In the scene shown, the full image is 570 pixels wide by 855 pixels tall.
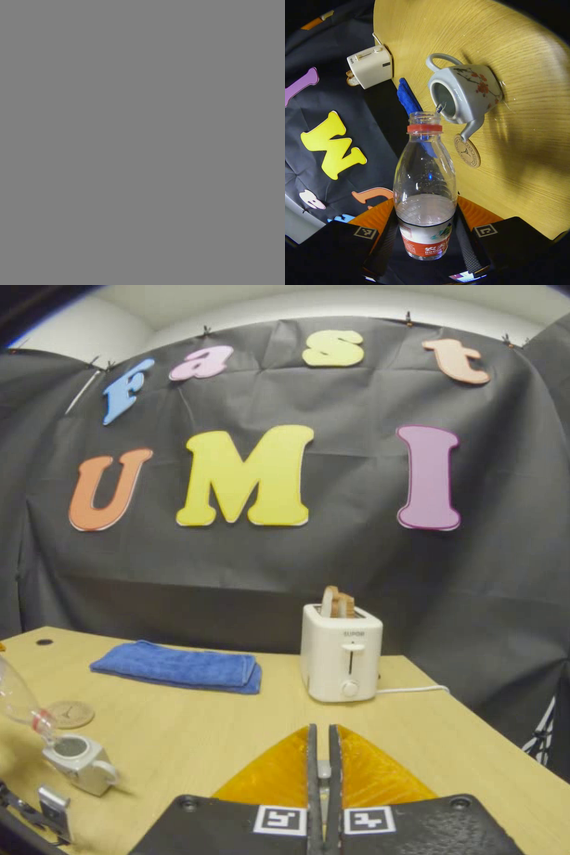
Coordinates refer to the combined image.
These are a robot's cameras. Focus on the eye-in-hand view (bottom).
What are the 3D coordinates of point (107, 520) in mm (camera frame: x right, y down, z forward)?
(-566, -188, 816)

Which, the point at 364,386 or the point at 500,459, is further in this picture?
the point at 364,386

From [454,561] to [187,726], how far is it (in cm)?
68.2

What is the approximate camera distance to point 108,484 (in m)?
0.837

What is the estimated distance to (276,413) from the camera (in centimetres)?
76.7

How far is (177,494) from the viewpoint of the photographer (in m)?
0.794

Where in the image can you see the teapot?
[78,761]

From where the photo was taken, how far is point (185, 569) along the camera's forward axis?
76.4cm

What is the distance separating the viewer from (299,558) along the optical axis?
2.385 ft

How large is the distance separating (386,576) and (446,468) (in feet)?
1.153

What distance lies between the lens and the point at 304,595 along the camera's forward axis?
72.4 centimetres

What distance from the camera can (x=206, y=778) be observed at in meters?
0.256

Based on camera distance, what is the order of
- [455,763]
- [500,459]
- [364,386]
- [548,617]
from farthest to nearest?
[364,386], [500,459], [548,617], [455,763]

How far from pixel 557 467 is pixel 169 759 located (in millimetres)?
1074

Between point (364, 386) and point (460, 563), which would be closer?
point (460, 563)

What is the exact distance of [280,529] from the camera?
742 mm

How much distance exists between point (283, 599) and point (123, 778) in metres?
0.574

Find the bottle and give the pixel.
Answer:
(7,692)

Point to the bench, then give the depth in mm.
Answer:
(212,732), 364 mm

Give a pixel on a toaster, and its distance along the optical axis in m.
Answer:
(342, 653), 0.469 m

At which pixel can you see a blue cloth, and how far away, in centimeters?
(177, 666), 57.5 centimeters

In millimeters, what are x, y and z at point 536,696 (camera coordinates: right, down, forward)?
(651, 367, 507)
